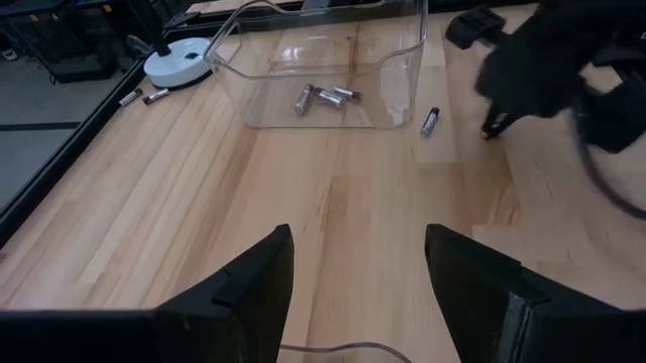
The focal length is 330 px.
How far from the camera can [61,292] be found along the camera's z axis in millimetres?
333

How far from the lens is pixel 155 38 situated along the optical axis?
0.567 m

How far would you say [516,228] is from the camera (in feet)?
0.968

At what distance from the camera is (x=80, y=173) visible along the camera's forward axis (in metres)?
0.453

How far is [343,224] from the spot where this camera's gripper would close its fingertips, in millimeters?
221

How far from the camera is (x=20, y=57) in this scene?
10.159ft

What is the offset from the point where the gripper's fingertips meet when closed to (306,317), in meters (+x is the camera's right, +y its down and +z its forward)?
(-0.026, 0.094, 0.167)

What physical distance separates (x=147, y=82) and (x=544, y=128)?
618mm

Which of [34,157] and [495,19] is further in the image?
[34,157]

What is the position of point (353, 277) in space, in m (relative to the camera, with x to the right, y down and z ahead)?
(0.026, 0.083, 0.292)

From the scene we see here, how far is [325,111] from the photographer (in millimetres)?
399

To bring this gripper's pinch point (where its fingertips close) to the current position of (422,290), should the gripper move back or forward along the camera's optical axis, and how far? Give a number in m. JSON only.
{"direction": "forward", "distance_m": 0.165}

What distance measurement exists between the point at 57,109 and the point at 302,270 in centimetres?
289.4

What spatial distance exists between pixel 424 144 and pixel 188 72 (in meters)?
0.403

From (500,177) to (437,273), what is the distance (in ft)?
0.921

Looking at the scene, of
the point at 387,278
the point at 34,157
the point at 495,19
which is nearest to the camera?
the point at 387,278

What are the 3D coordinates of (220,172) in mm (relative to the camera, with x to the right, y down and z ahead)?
(-130, -14, 405)

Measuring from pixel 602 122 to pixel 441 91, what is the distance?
7.97 inches

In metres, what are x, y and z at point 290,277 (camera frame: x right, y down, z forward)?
(-0.011, 0.029, 0.101)

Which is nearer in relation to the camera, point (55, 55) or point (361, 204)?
point (361, 204)

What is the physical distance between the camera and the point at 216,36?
40.6cm

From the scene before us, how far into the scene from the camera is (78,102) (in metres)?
2.371

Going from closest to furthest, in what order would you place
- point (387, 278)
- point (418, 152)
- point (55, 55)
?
point (387, 278) < point (418, 152) < point (55, 55)

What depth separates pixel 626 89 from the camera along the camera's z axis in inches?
10.47

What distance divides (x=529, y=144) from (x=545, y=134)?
0.024 metres

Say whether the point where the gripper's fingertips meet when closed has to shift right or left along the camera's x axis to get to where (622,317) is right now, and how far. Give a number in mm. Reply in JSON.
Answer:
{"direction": "right", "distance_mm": 28}
